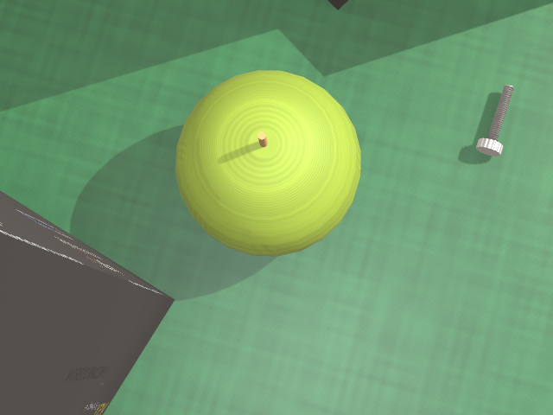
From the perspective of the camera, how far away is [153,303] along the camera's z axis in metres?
0.294

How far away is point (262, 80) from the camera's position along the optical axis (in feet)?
0.944

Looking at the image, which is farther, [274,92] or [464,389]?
[464,389]

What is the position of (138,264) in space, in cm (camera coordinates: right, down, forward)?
(-5.3, 2.2, 33.2)

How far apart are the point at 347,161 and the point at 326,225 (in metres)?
0.023

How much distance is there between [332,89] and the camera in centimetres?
34.0

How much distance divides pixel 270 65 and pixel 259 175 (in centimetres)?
8.2

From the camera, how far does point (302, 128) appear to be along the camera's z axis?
27.8 cm

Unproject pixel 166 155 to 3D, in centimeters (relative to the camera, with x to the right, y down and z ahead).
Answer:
(-4.3, -2.1, 33.9)

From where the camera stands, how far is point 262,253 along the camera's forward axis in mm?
297

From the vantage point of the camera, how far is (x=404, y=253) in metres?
0.328

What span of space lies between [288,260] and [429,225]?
0.183 feet

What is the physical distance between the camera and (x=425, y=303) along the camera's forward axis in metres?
0.325

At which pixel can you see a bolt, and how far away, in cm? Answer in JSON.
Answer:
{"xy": [491, 142], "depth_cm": 32.5}

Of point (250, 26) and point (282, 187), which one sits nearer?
point (282, 187)

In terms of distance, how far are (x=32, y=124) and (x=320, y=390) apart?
15.3 cm

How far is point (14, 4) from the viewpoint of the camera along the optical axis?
1.153ft

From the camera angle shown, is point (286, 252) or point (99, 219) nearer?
point (286, 252)
